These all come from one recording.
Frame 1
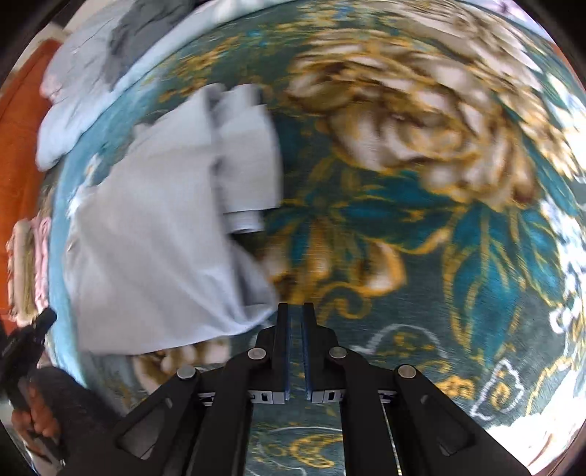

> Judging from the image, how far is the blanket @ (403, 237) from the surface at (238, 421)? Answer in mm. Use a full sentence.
distance from the blanket @ (403, 237) to the surface at (238, 421) is roughly 136 mm
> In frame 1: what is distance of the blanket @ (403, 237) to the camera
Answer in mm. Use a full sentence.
The picture puts the blanket @ (403, 237) at a depth of 135 mm.
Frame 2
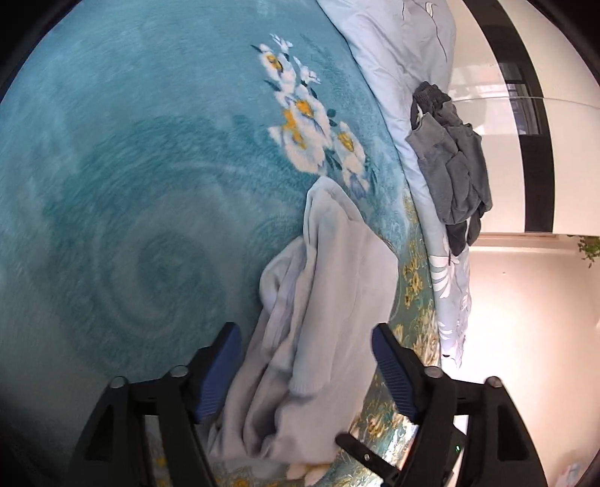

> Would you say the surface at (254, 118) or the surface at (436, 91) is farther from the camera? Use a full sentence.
Of the surface at (254, 118) and the surface at (436, 91), the one farther from the camera is the surface at (436, 91).
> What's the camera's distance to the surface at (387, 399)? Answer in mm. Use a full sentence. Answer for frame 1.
The estimated depth of the surface at (387, 399) from the camera is 63 mm.
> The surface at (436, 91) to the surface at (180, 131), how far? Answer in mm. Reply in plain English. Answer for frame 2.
Straight-line distance, the surface at (436, 91) to the surface at (180, 131): 602 mm.
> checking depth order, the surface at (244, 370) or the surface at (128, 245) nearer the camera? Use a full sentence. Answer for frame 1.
Looking at the surface at (244, 370) and the surface at (128, 245), the camera sits closer to the surface at (244, 370).
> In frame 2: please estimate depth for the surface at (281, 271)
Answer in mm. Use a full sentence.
In camera coordinates, the surface at (281, 271) has a depth of 168 mm.
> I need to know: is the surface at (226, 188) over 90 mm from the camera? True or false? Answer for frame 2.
true
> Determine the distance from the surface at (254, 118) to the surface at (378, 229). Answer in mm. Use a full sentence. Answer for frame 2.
Between the surface at (254, 118) and the surface at (378, 229), the distance is 219 mm.
